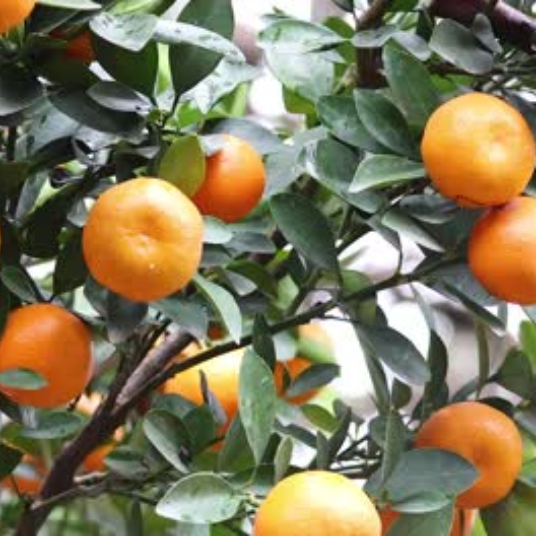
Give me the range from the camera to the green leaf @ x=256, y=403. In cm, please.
85.2
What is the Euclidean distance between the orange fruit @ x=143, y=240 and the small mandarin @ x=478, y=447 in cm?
17.9
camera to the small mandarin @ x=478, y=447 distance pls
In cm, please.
89.7
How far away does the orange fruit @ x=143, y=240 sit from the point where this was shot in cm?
81.1
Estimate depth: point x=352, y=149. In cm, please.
89.6
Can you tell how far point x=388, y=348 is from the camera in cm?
91.6
